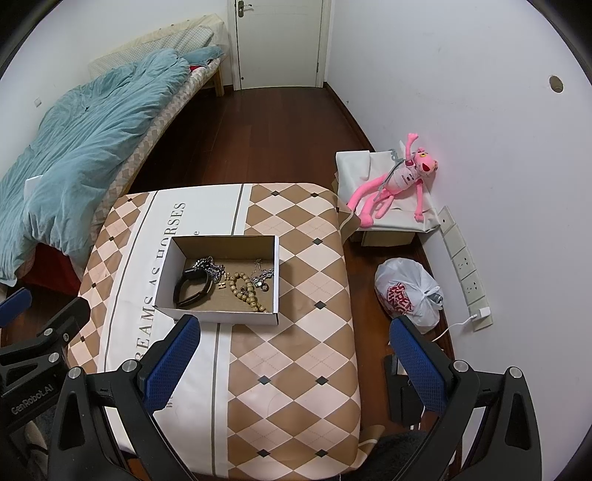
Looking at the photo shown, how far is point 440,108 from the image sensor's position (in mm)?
568

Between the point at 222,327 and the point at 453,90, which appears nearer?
the point at 222,327

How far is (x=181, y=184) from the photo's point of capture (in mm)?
1136

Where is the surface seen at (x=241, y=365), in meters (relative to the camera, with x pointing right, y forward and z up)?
(-0.079, 0.304, -0.169)

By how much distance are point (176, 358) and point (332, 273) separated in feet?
1.068

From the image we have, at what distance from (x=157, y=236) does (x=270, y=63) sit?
222.9 cm

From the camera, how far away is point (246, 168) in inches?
47.42

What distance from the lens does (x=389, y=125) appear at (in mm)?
962

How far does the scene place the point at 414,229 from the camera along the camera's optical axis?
77.0cm

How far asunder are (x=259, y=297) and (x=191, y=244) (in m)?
0.144

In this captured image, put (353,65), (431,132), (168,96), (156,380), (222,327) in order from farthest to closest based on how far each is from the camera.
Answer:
(353,65)
(168,96)
(431,132)
(222,327)
(156,380)

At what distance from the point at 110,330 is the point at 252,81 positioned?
245.6cm

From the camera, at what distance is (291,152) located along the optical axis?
4.243 ft

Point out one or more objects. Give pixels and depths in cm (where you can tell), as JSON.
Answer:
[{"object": "silver chain", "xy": [211, 268]}, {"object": "small silver necklace", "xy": [263, 278]}, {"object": "white plastic bag", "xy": [407, 292], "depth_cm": 63.8}, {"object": "pink plush toy", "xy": [396, 181], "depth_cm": 78.7}, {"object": "checked cloth", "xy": [296, 370], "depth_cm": 30.3}, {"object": "wooden bead bracelet", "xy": [244, 291]}]

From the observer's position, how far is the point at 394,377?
65.0cm

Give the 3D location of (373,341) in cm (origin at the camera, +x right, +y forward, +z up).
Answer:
(28.2, 73.6, -32.0)

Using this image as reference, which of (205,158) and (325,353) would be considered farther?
(205,158)

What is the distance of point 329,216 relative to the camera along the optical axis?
0.450 meters
